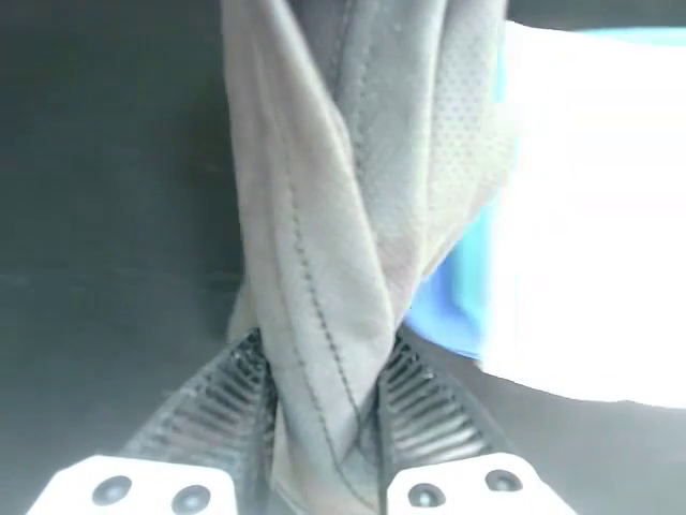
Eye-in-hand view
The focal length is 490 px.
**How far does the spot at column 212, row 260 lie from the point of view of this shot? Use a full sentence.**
The distance from the camera to the spot at column 212, row 260 is 9.7 in.

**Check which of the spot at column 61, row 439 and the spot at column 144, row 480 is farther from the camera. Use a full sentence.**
Of the spot at column 61, row 439 and the spot at column 144, row 480, the one with the larger depth is the spot at column 61, row 439.

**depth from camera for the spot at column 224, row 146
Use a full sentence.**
The spot at column 224, row 146 is at a depth of 9.4 in.

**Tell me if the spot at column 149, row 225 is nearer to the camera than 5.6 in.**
no

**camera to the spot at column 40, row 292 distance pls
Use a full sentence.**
The range from the camera to the spot at column 40, row 292 is 9.8 in.

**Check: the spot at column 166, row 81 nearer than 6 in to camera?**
no

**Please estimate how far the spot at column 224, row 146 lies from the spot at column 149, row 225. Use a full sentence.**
A string stretched from the spot at column 224, row 146 to the spot at column 149, row 225 would measure 2.2 in.

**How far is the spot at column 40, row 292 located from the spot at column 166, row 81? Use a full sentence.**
The vector from the spot at column 40, row 292 to the spot at column 166, row 81 has a length of 4.9 in.

